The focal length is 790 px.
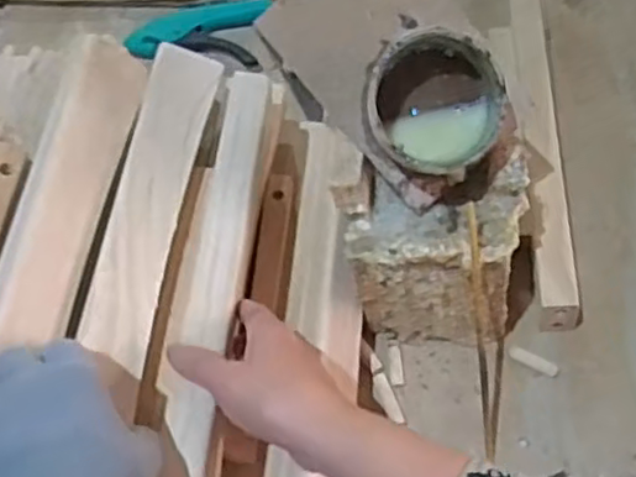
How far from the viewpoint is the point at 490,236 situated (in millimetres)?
507

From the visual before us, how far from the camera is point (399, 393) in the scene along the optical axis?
0.592 metres

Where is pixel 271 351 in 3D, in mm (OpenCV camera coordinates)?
(-25, 64, 449)

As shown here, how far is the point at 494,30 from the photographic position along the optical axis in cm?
74.8

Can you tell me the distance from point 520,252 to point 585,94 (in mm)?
191

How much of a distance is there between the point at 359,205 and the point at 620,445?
0.256 metres

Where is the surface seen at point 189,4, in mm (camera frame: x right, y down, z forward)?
(-128, -242, 867)

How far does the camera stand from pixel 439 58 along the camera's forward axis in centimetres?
52.6

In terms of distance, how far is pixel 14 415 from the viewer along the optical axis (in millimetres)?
403

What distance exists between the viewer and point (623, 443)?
54.1 centimetres

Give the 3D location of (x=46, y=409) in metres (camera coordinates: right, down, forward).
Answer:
(-0.129, 0.084, 0.405)

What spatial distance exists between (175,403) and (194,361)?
0.030 metres

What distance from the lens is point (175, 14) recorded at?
848mm

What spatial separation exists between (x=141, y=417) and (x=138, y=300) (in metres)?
0.071

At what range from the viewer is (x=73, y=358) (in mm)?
431

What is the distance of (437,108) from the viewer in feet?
1.725

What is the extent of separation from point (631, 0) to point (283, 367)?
0.571 meters
